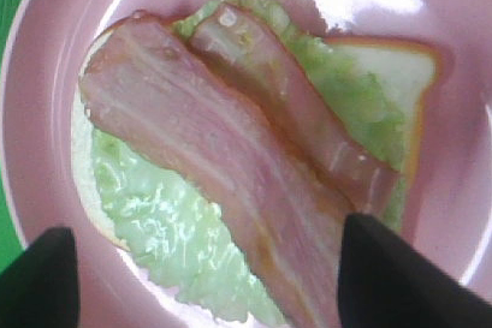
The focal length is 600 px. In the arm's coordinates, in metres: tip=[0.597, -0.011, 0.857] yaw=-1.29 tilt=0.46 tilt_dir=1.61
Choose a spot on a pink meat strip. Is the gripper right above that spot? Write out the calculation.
Pink meat strip: at (239, 47)
Going straight down, the gripper lands at: (279, 177)
Offset right in the picture ≈ -0.022 m
Offset up in the picture ≈ 0.031 m
Picture right, in the arm's axes = (cos(yaw), sin(yaw)) = (cos(-1.29), sin(-1.29)) = (0.277, -0.961)
Picture up, in the arm's axes = (-sin(yaw), cos(yaw)) = (0.961, 0.277)
Move = offset right × picture right + offset up × picture up = -0.022 × (0.277, -0.961) + 0.031 × (0.961, 0.277) = (0.024, 0.030) m
New position = tip + move = (0.597, -0.011) + (0.024, 0.030) = (0.621, 0.019) m
Length of the move = √(0.024² + 0.030²) = 0.038 m
Lined up (within 0.02 m)? 0.038 ≥ 0.02, so no
